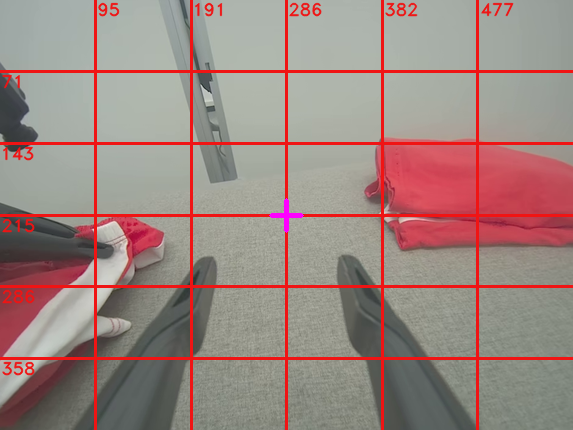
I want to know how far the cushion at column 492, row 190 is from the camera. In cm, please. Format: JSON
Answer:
{"value_cm": 27.7}
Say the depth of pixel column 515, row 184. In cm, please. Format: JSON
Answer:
{"value_cm": 27.6}
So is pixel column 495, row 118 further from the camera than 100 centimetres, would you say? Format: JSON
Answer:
{"value": false}
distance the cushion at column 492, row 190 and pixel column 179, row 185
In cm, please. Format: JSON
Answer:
{"value_cm": 66.9}
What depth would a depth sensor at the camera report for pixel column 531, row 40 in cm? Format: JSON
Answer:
{"value_cm": 65.2}
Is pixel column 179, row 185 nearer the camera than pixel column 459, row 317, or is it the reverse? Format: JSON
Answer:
{"value": "pixel column 459, row 317"}
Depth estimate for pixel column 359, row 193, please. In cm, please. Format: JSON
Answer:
{"value_cm": 36.0}
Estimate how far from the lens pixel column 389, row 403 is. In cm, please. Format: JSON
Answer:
{"value_cm": 6.7}
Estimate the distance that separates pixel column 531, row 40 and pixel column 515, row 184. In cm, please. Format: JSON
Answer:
{"value_cm": 60.4}
